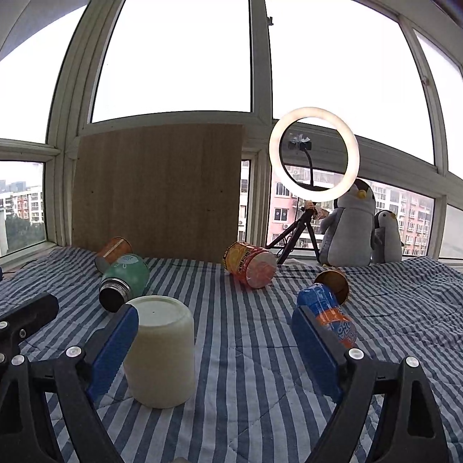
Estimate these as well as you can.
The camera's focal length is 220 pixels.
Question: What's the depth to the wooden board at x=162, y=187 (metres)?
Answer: Around 0.589 metres.

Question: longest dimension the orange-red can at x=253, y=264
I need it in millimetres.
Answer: Around 116 millimetres.

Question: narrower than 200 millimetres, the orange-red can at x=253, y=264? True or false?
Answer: True.

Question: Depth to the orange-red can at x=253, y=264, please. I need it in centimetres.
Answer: Around 41.8 centimetres.

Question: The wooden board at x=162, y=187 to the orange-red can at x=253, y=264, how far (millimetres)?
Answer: Around 344 millimetres.

